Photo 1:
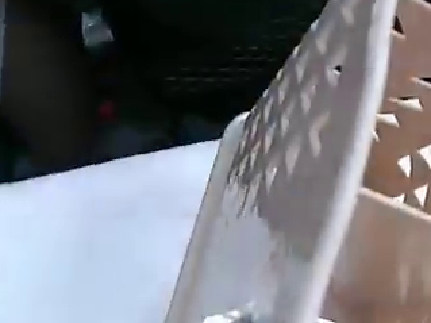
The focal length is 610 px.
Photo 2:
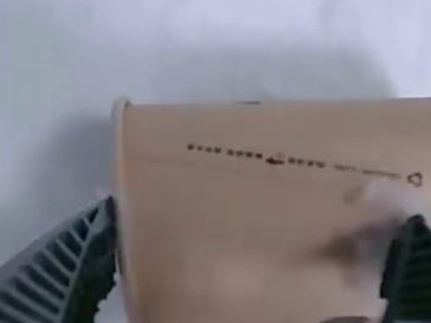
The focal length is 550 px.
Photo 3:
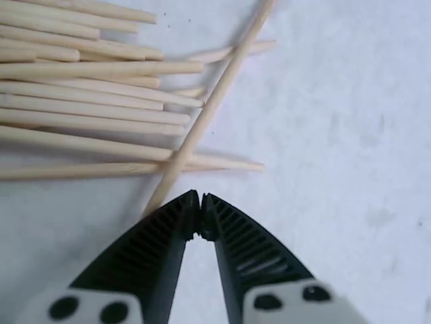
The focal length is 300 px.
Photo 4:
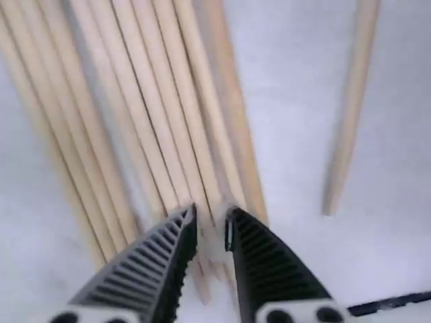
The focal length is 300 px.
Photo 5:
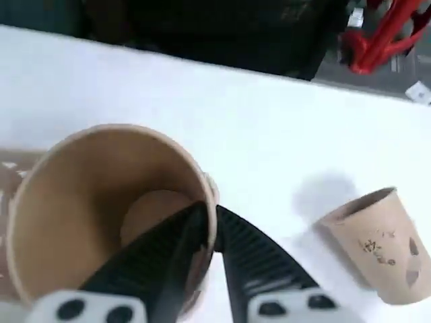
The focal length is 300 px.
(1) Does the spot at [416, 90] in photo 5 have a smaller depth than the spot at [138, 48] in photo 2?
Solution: No.
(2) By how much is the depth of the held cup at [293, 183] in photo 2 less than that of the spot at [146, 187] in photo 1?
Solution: 10 in.
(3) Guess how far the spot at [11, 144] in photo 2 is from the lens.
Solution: Approx. 7 in.
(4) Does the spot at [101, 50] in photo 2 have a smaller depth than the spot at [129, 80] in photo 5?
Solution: Yes.
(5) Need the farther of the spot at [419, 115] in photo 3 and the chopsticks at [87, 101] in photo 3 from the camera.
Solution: The spot at [419, 115] in photo 3.
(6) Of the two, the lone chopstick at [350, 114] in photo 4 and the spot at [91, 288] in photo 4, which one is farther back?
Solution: The lone chopstick at [350, 114] in photo 4.
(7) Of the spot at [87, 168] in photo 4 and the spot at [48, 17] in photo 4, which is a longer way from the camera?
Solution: The spot at [87, 168] in photo 4.
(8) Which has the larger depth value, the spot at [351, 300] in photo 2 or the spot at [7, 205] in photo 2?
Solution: The spot at [7, 205] in photo 2.
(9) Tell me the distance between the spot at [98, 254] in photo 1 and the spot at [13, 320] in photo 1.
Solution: Approx. 2 in.
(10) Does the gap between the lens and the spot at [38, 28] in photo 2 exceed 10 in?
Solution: No.
